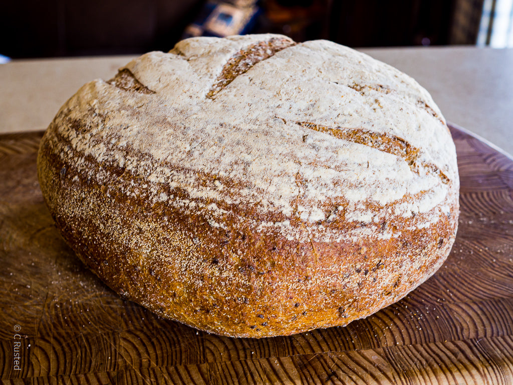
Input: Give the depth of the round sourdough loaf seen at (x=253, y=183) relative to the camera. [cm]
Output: 42.7 centimeters
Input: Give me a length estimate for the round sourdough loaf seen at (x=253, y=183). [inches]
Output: 9.4 inches
